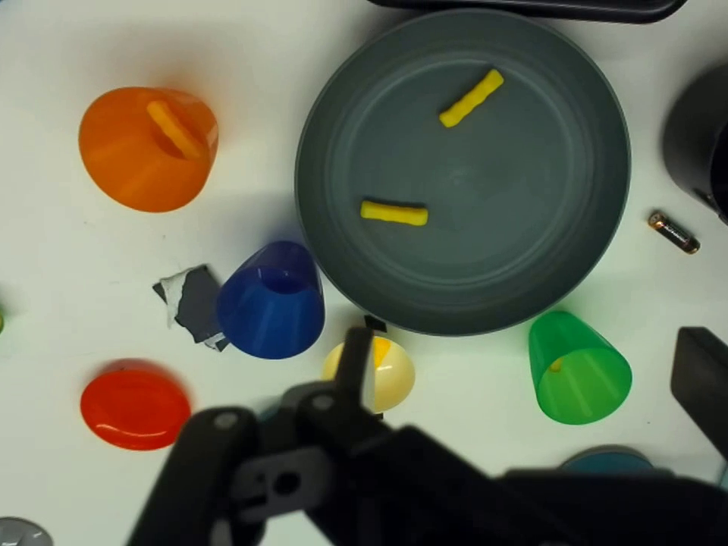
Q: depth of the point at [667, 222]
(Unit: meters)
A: 0.443 metres
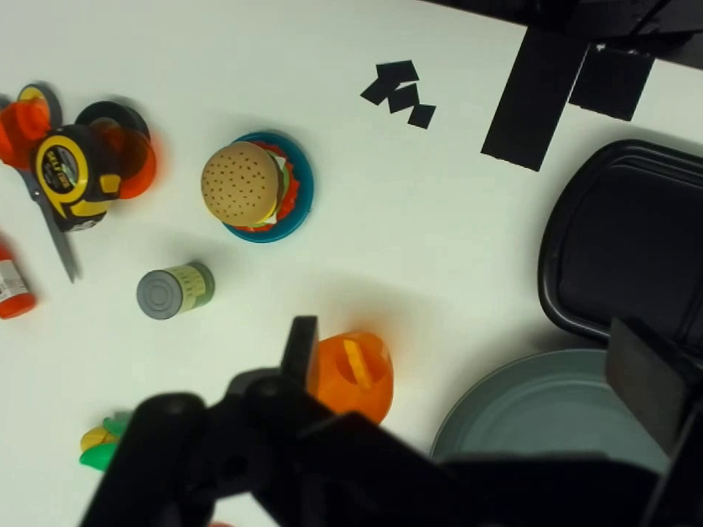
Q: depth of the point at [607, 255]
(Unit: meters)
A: 0.424 metres
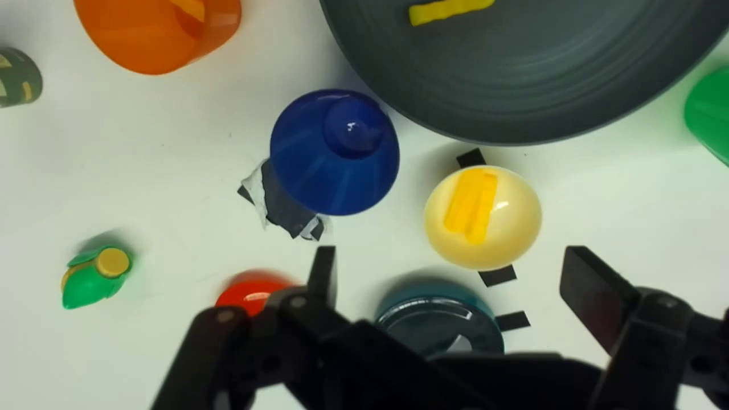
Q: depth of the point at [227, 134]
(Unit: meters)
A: 0.335 metres
